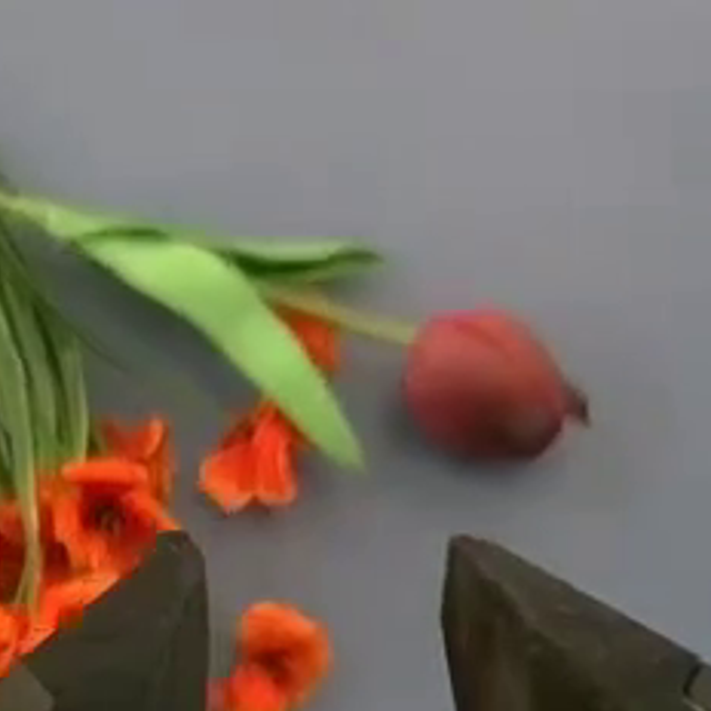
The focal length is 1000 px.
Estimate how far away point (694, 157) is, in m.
0.300
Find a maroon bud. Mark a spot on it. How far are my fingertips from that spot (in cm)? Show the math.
Where the fingertips would meet: pixel (330, 578), depth ≈ 11.0 cm
Maroon bud: pixel (491, 396), depth ≈ 24.5 cm
Forward = object depth - fingertip depth = 24.5 - 11.0 = 13.5 cm
Right of the fingertips ≈ 5.2 cm
Down from the fingertips ≈ -2.1 cm
Straight-line distance = √(forward² + right² + down²) = √(13.5² + 5.2² + (-2.1)²) = 14.6 cm
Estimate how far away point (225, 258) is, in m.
0.274
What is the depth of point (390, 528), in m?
0.260
